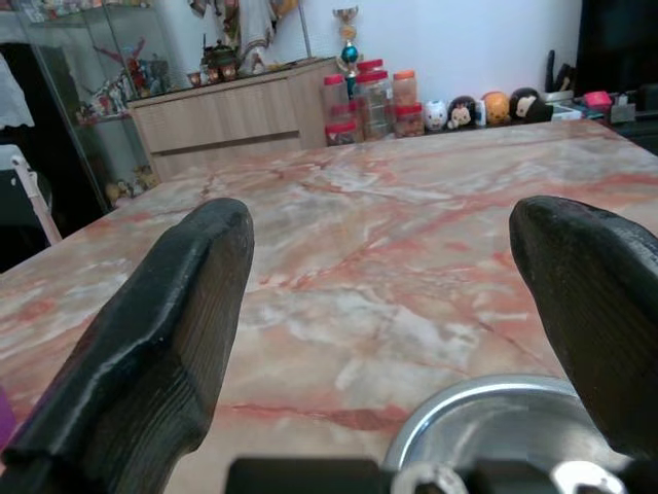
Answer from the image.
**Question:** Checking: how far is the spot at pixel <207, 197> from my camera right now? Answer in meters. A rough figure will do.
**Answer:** 0.76 m

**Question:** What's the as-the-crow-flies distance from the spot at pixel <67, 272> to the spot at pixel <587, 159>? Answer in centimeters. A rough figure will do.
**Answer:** 74 cm

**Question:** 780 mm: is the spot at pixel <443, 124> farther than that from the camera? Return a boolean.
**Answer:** true

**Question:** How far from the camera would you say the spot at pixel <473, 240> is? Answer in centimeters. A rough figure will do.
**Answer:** 43 cm

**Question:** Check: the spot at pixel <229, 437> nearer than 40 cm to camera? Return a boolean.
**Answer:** true

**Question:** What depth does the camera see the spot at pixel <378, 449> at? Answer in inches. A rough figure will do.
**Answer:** 9 in

